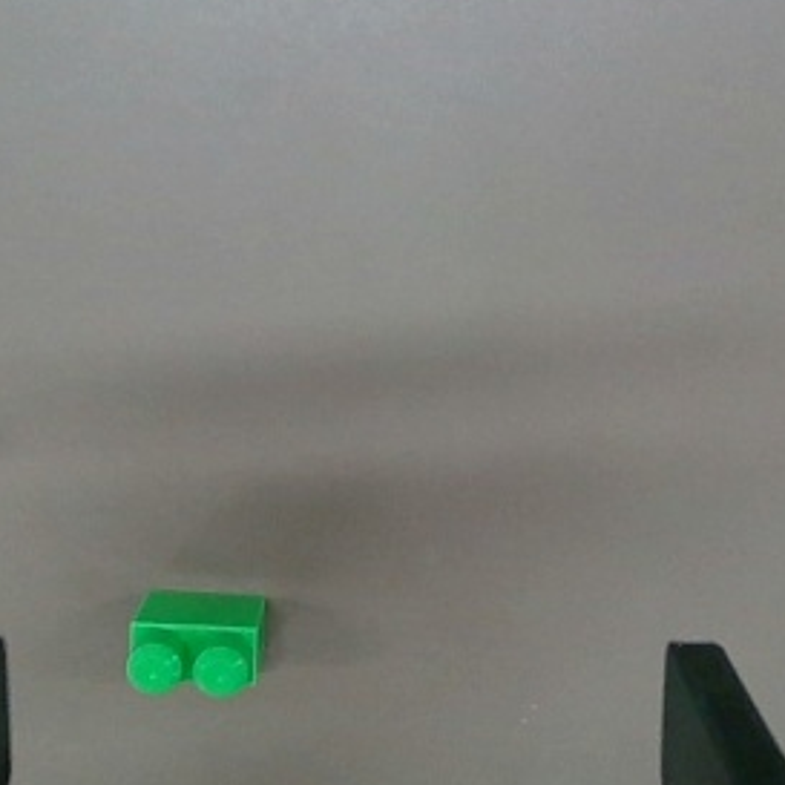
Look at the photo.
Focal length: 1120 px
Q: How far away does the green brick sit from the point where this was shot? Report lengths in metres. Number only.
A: 0.54
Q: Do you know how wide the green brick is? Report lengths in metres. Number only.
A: 0.06
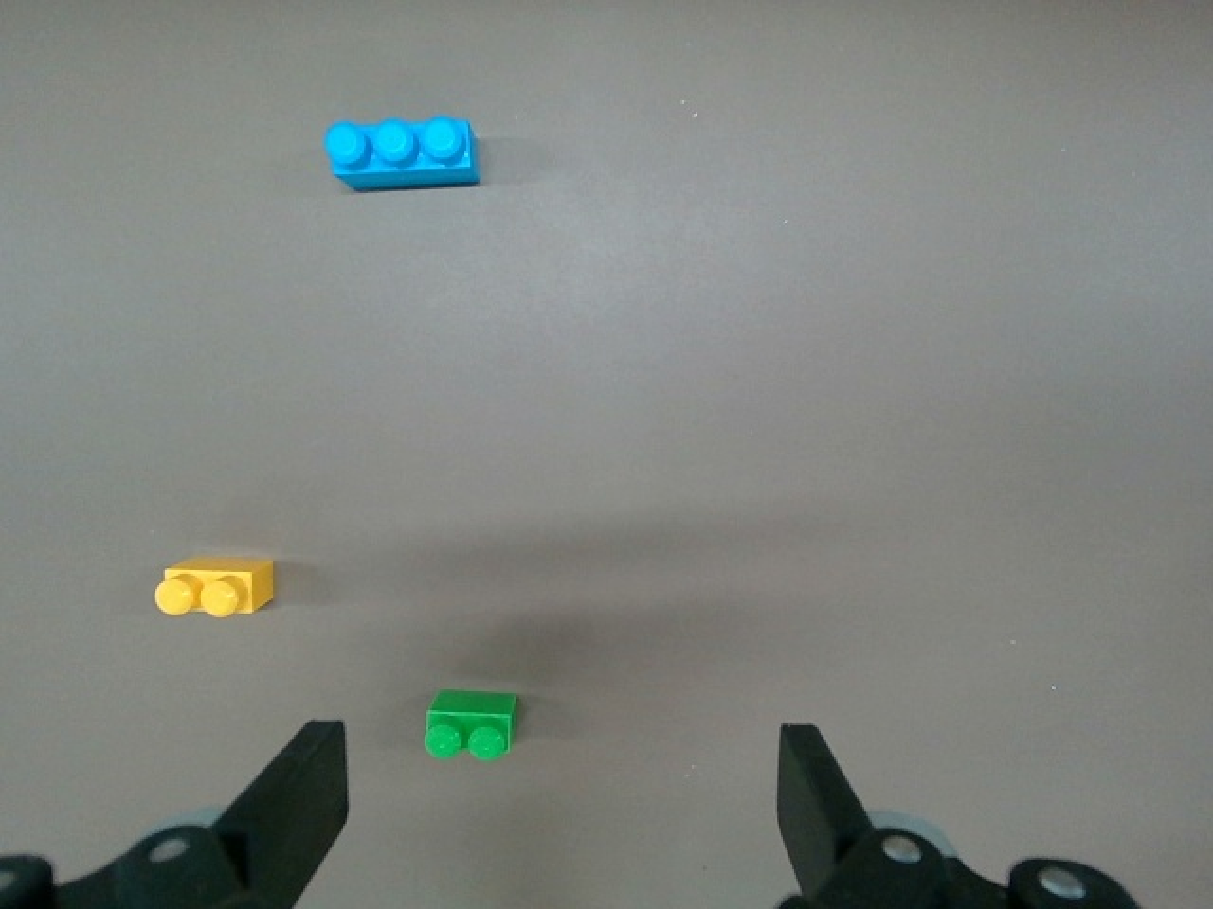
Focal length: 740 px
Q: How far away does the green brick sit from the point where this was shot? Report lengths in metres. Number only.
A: 0.54
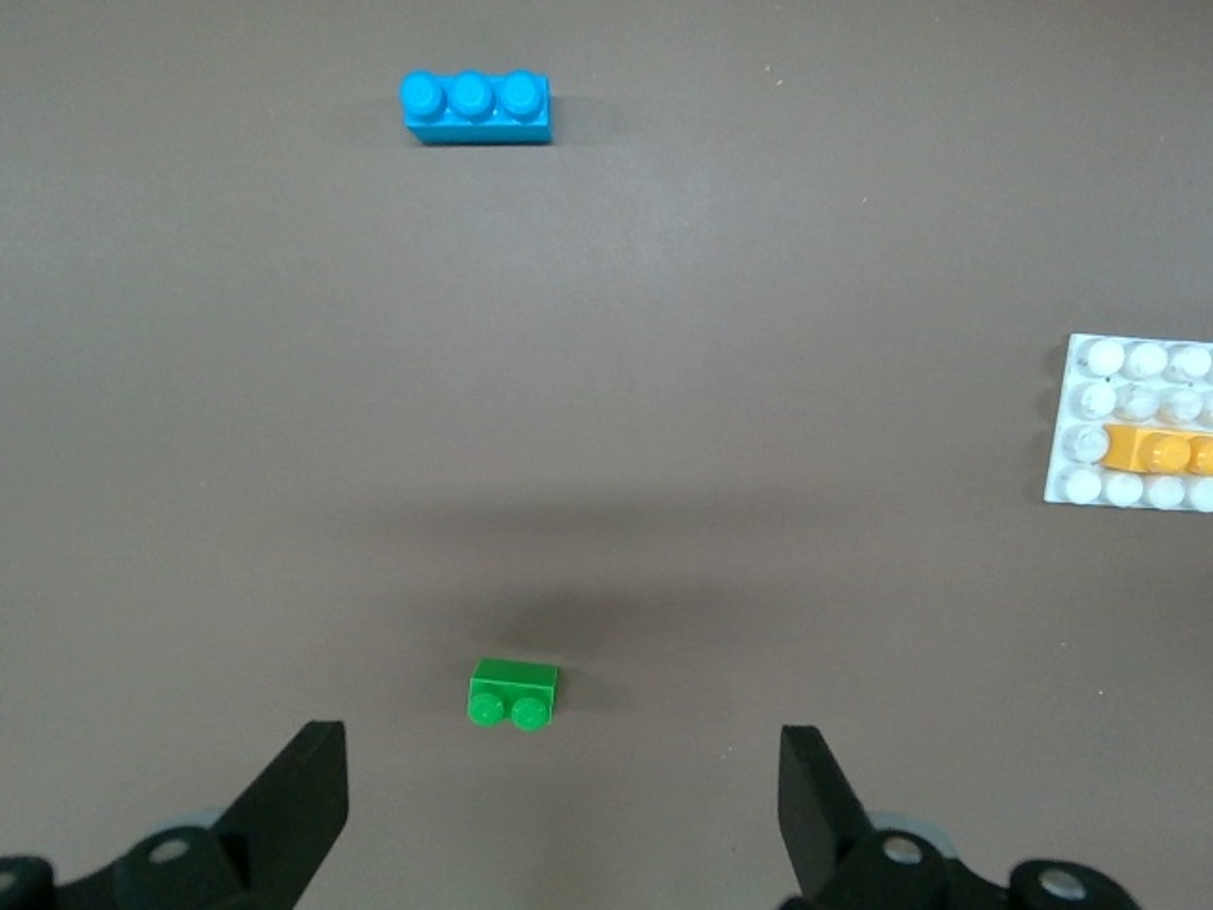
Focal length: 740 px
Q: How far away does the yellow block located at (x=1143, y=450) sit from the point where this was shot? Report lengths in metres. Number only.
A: 0.53
